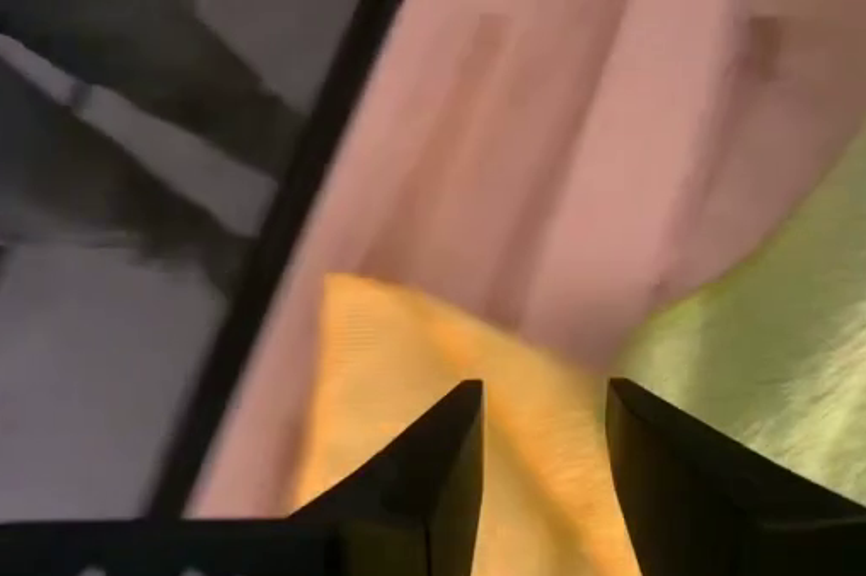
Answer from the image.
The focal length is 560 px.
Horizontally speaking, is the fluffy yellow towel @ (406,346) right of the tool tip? No
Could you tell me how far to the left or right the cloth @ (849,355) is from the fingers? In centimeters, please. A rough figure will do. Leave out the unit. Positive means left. -10
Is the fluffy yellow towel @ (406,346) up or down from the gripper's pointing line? down
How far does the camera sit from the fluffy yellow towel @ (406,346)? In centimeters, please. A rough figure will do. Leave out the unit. 20
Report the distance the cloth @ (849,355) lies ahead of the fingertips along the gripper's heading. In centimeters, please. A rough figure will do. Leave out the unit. 6
